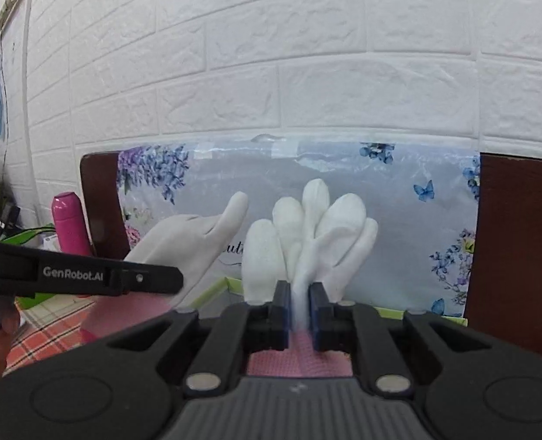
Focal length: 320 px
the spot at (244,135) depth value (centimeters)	36.0
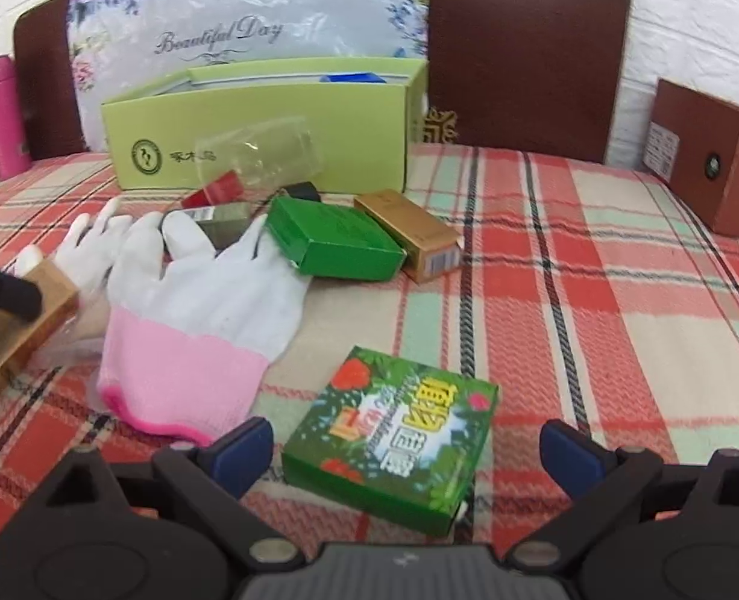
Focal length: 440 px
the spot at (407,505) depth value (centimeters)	12.6
